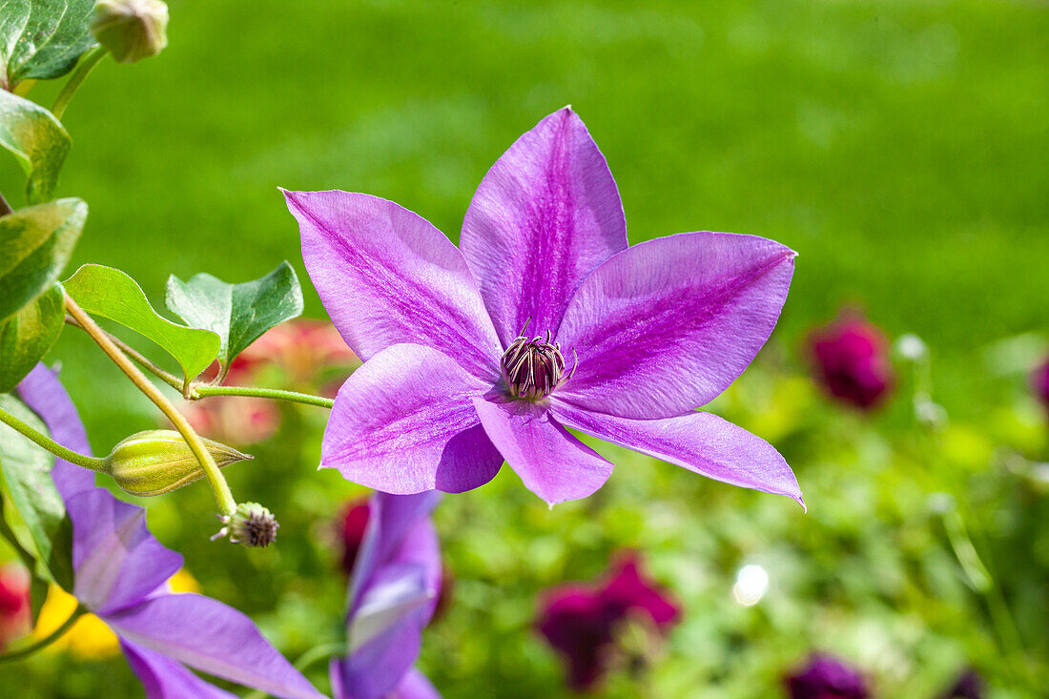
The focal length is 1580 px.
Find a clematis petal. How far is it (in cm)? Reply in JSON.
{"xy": [693, 446], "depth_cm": 41.5}
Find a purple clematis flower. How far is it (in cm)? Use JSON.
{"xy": [536, 331], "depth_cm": 45.1}
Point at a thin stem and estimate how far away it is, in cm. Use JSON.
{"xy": [159, 403], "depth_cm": 42.0}
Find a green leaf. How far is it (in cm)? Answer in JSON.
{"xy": [140, 315], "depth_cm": 43.6}
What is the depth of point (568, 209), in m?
0.44
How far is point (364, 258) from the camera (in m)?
0.41
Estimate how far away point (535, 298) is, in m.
0.45
